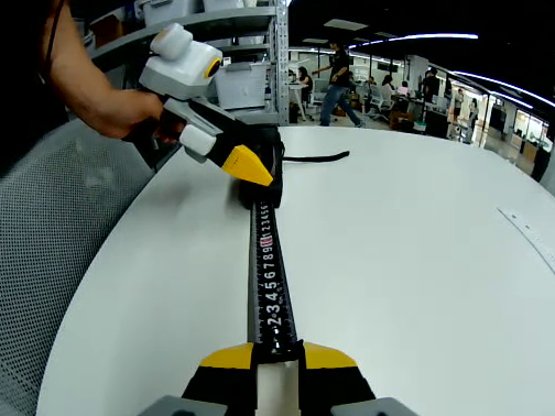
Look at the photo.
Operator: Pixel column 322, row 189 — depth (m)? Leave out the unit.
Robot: 0.293
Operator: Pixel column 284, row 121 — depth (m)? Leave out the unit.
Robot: 1.034
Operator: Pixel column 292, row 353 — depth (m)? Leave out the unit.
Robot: 0.104
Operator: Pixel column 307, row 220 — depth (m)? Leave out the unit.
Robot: 0.236
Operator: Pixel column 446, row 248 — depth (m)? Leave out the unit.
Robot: 0.191
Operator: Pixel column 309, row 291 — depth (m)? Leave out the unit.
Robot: 0.160
